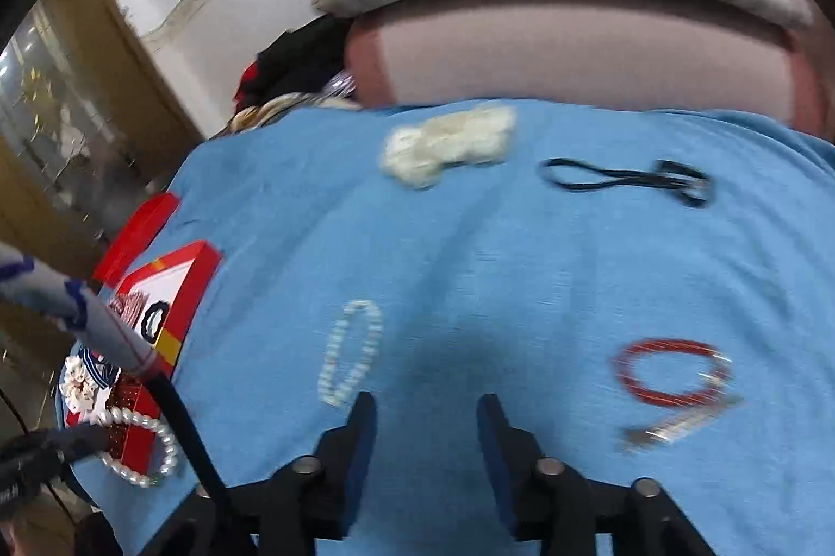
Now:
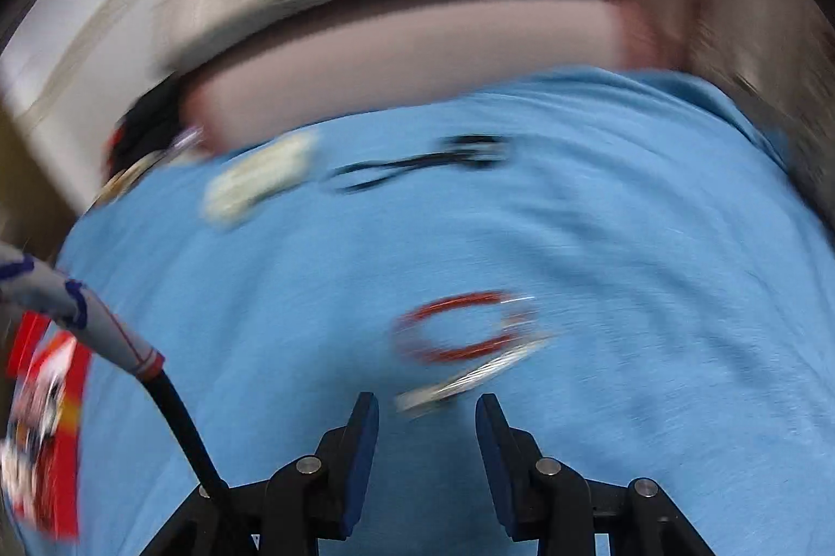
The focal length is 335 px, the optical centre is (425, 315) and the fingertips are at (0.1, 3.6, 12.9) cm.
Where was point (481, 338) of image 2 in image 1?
[687, 389]
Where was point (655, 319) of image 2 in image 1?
[813, 407]
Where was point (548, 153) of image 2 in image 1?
[745, 207]
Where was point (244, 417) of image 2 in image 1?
[424, 396]
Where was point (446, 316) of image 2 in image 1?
[660, 358]
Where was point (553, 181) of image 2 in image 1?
[758, 243]
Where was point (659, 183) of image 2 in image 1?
[832, 272]
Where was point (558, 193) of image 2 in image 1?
[763, 259]
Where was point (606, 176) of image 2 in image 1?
[792, 249]
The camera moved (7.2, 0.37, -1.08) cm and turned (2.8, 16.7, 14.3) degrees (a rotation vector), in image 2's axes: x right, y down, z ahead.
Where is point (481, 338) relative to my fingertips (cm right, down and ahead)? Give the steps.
Match in image 1: (687, 389)
Lens distortion: too large to triangulate
Depth ≈ 17.7 cm
Right of the camera = (x - centre x) * depth / focal length = (481 - 425) * 17.7 / 335 = 3.0 cm
Down from the camera = (y - centre y) * depth / focal length = (338 - 315) * 17.7 / 335 = 1.2 cm
From the fingertips = (right, down, depth) - fingertips = (3.0, 1.2, 17.7) - (0.1, 3.6, 12.9) = (2.9, -2.4, 4.8) cm
Between the fingers? no
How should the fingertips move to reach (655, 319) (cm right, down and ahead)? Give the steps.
Match in image 1: (813, 407)
Lens distortion: too large to triangulate
Depth ≈ 15.5 cm
Right of the camera ≈ 12.8 cm
Down from the camera ≈ 0.2 cm
From the fingertips = (right, down, depth) - fingertips = (12.8, 0.2, 15.5) - (0.1, 3.6, 12.9) = (12.7, -3.4, 2.6) cm
Between the fingers? no
